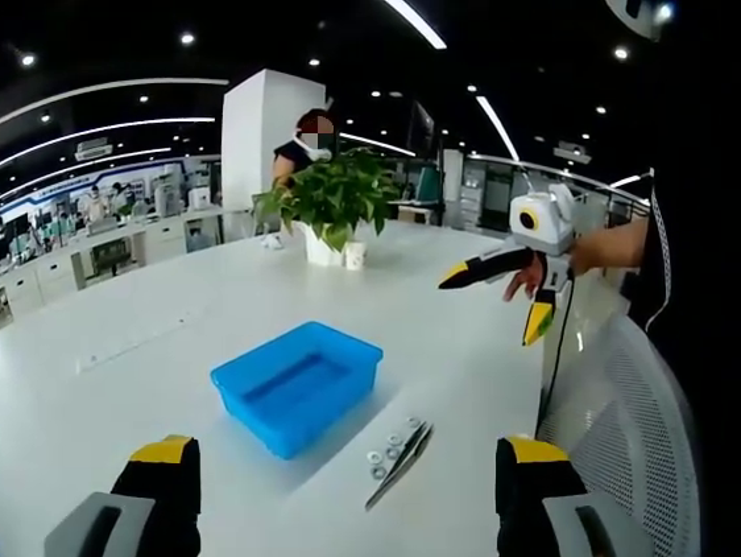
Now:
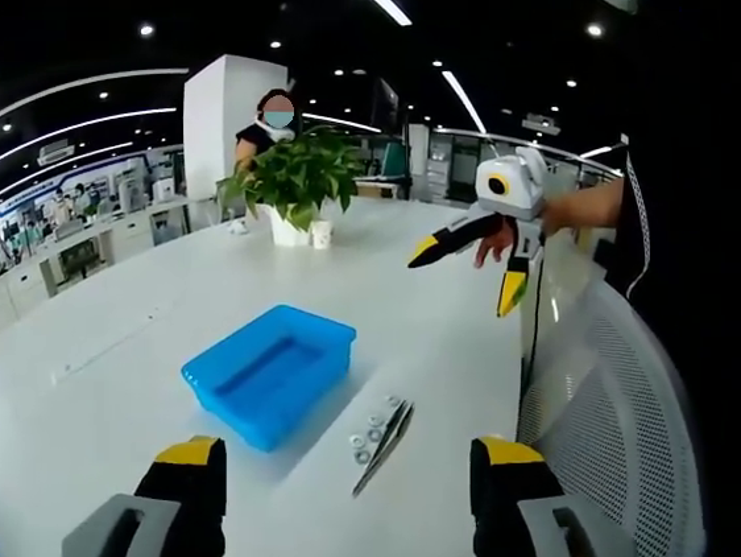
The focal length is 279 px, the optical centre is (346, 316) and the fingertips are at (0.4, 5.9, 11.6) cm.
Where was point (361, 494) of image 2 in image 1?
[374, 507]
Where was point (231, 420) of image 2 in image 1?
[255, 426]
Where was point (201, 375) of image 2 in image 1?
[228, 381]
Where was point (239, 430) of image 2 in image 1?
[261, 437]
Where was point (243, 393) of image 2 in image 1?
[269, 402]
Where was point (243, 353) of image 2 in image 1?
[272, 364]
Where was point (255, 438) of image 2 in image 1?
[276, 446]
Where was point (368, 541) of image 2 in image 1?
[377, 553]
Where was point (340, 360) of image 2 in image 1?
[366, 379]
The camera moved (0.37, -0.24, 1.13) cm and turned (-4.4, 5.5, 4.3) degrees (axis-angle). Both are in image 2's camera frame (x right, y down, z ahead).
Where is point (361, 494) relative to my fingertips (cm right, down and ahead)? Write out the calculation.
Match in image 1: (374, 507)
Lens distortion: too large to triangulate
Estimated depth ~ 19.8 cm
Right of the camera ~ 1.2 cm
Down from the camera ~ 14.7 cm
Offset = (right, down, depth) - fingertips = (1.2, 14.7, 19.8) - (0.4, 5.9, 11.6) = (0.8, 8.8, 8.2) cm
Between the fingers? no
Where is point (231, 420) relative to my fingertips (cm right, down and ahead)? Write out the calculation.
Match in image 1: (255, 426)
Lens distortion: too large to triangulate
Estimated depth ~ 22.7 cm
Right of the camera ~ -10.6 cm
Down from the camera ~ 9.5 cm
Offset = (right, down, depth) - fingertips = (-10.6, 9.5, 22.7) - (0.4, 5.9, 11.6) = (-11.0, 3.6, 11.1) cm
Between the fingers? no
